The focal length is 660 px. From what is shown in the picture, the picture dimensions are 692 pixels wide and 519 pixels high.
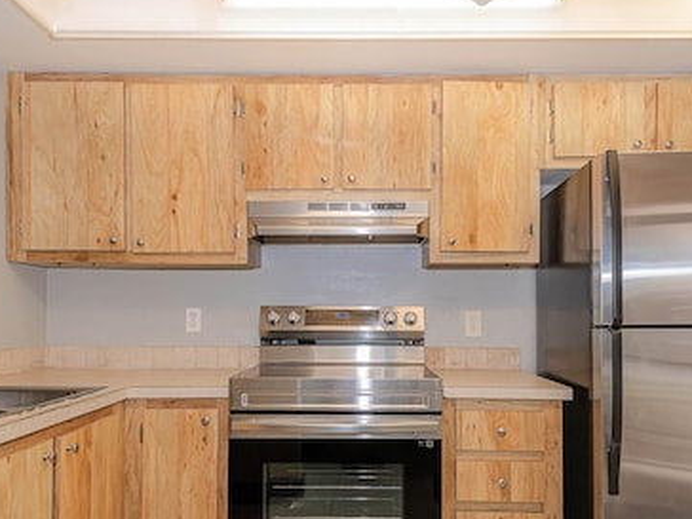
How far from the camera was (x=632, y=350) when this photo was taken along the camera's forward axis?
214 centimetres

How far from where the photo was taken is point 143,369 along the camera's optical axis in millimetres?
2993

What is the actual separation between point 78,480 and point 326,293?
1.40 m

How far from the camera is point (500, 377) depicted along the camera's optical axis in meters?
2.72

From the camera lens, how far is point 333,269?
307 cm

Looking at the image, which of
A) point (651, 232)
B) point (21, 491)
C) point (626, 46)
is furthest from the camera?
point (626, 46)

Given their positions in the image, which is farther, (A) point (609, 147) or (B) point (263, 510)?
(A) point (609, 147)

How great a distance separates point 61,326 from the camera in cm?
306

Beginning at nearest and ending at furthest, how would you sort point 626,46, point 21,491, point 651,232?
point 21,491, point 651,232, point 626,46

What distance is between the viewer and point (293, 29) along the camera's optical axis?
2520 millimetres

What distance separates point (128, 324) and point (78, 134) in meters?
0.88

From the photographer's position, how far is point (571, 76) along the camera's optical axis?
2.82 metres

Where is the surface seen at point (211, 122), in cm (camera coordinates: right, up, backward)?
(-55, 56, -278)

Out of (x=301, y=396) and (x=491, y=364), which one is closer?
(x=301, y=396)

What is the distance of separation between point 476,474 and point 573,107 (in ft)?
5.03

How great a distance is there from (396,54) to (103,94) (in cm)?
121

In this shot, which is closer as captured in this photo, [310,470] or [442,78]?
[310,470]

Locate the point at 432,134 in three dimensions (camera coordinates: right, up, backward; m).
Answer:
(0.36, 0.51, -2.79)

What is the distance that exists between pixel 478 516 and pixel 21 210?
2176 millimetres

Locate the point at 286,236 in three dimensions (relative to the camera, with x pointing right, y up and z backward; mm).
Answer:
(-259, 93, -2877)

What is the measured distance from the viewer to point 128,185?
9.07 ft

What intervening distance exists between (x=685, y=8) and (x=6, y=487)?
271 centimetres

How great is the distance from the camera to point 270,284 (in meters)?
3.08
